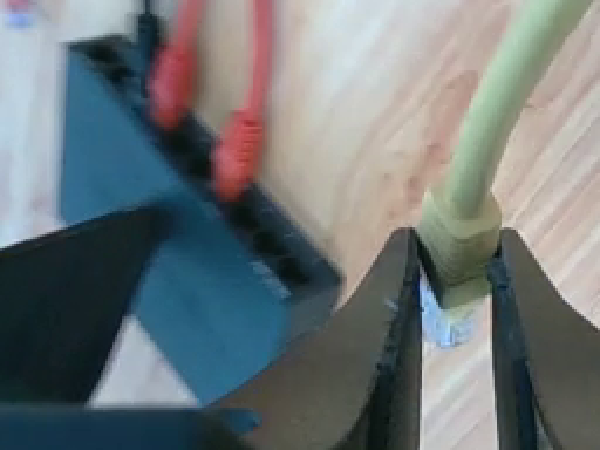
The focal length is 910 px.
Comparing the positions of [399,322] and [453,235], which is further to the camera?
[453,235]

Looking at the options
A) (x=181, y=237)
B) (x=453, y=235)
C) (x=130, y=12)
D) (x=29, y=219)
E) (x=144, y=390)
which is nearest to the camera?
(x=453, y=235)

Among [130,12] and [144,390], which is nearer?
[130,12]

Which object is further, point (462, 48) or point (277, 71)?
point (277, 71)

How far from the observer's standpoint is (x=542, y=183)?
0.784 feet

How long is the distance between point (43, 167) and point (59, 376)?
232 millimetres

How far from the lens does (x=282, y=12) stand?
12.16 inches

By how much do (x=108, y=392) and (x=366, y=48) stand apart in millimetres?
339

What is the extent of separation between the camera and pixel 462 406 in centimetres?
29.9

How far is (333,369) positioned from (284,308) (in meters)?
0.23

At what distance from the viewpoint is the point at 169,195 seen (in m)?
0.36

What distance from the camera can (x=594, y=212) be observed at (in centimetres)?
22.8

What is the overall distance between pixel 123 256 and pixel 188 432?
0.31m

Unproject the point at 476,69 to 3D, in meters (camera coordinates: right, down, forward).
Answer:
(0.048, -0.043, 0.244)

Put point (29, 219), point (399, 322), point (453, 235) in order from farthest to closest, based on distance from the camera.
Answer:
point (29, 219)
point (453, 235)
point (399, 322)

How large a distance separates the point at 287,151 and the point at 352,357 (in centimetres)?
24.0

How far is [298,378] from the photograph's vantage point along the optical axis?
9.2 cm

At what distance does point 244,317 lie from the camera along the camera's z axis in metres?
0.34

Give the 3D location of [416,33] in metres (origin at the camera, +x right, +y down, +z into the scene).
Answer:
(0.033, -0.055, 0.260)

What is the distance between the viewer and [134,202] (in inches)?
15.21

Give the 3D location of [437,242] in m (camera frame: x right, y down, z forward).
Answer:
(0.020, 0.003, 0.133)

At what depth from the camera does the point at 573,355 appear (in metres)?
0.09

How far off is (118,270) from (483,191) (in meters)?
0.23
